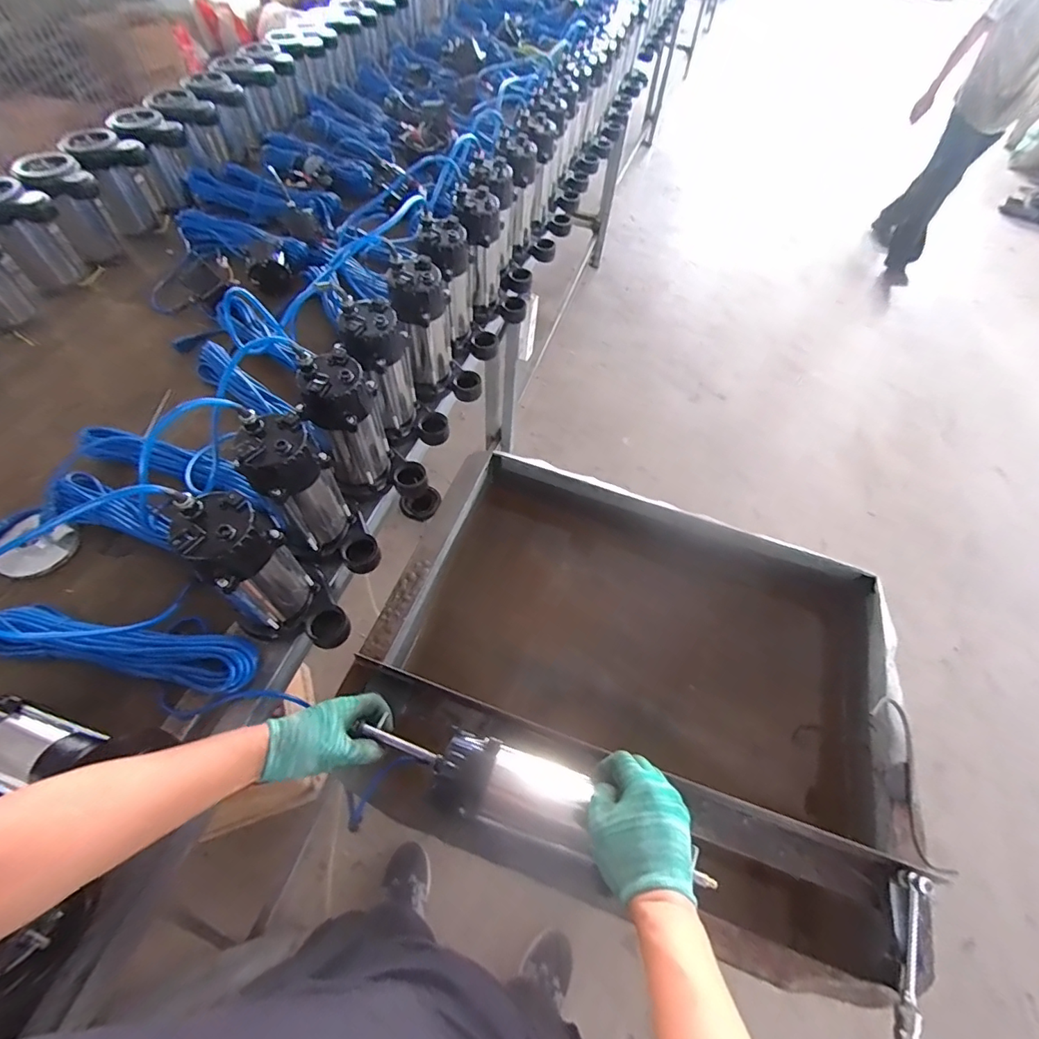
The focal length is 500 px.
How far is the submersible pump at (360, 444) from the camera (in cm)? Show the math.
Endpoints: (310, 353), (407, 516)
Actual size ~ 29.0 cm
Apparent size = sqrt((407 - 310)**2 + (516 - 353)**2) = 190 px
Distance = focal length * actual size / apparent size = 500 * 29.0 / 190 = 76.3 cm
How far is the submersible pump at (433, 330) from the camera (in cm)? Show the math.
Endpoints: (416, 255), (456, 398)
Actual size ~ 26.6 cm
Apparent size = sqrt((456 - 416)**2 + (398 - 255)**2) = 148 px
Distance = focal length * actual size / apparent size = 500 * 26.6 / 148 = 89.9 cm
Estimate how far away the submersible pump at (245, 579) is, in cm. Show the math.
Endpoints: (180, 492), (327, 648)
Actual size ~ 26.9 cm
Apparent size = sqrt((327 - 180)**2 + (648 - 492)**2) = 214 px
Distance = focal length * actual size / apparent size = 500 * 26.9 / 214 = 62.9 cm
